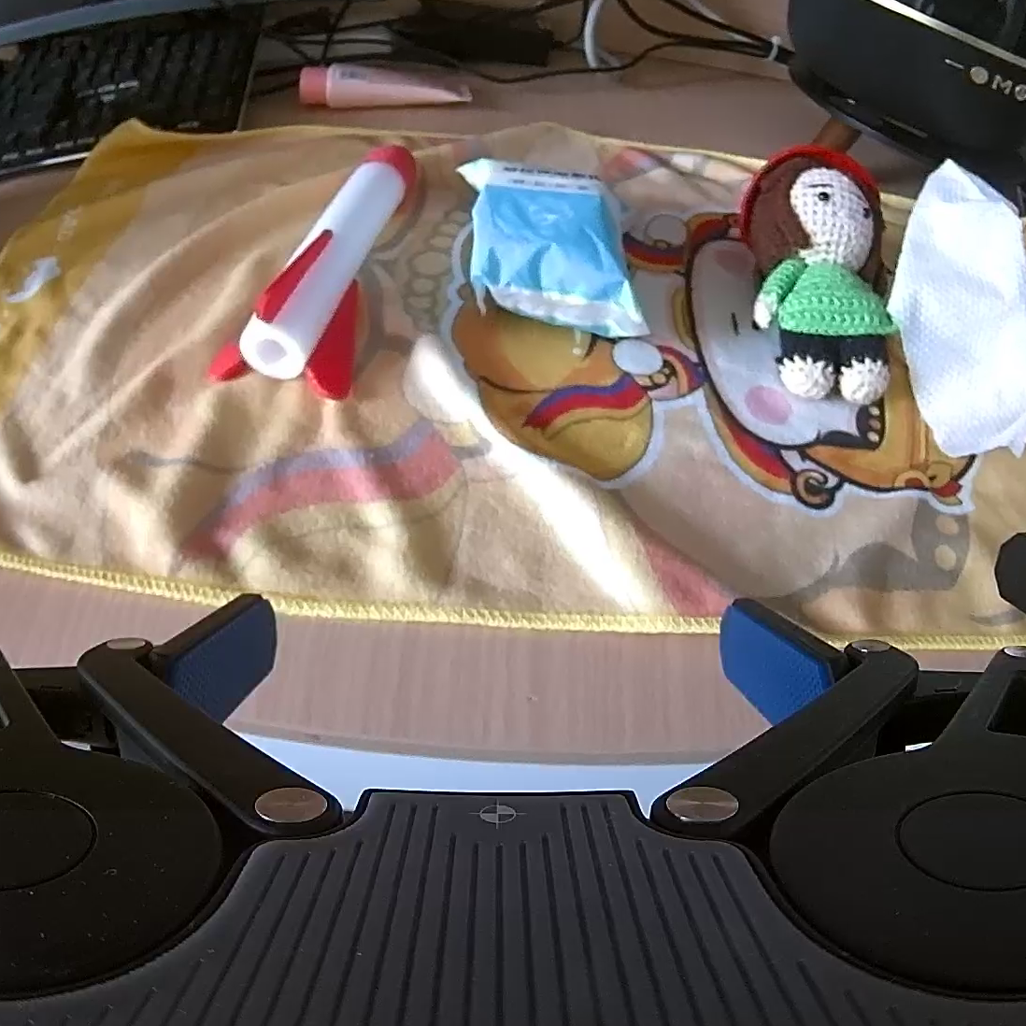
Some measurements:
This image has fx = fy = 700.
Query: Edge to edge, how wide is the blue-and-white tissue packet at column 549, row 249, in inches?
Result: About 2.6 in, judging by the image.
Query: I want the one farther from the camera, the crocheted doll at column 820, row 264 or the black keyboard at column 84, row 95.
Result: The more distant is the black keyboard.
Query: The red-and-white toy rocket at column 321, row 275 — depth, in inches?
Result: I'd estimate 11.3 in.
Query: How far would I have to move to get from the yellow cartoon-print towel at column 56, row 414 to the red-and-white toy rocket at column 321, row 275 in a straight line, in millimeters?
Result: They're about 133 mm apart.
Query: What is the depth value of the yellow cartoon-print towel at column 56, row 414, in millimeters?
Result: Roughly 261 mm from the viewpoint.
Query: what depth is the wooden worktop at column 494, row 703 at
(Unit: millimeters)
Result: 202 mm, roughly.
